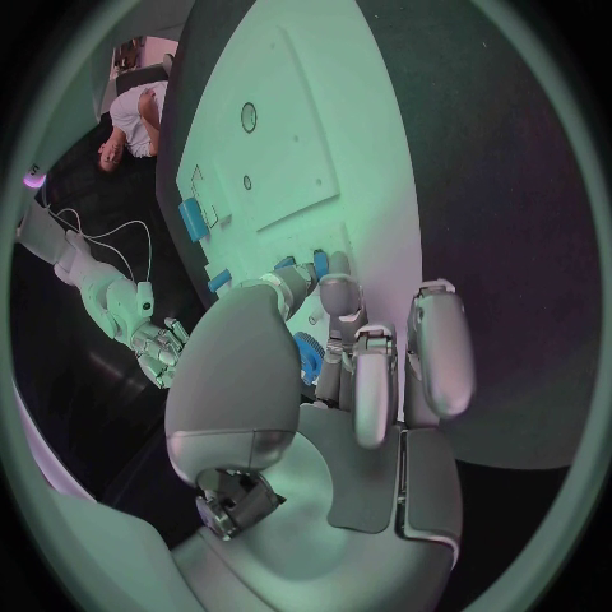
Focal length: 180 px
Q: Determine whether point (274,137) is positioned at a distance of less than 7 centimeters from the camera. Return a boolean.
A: false
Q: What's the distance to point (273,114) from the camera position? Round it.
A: 10 centimeters
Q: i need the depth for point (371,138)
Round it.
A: 8 centimeters
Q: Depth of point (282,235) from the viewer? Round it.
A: 17 centimeters
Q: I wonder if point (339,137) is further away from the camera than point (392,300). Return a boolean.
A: false
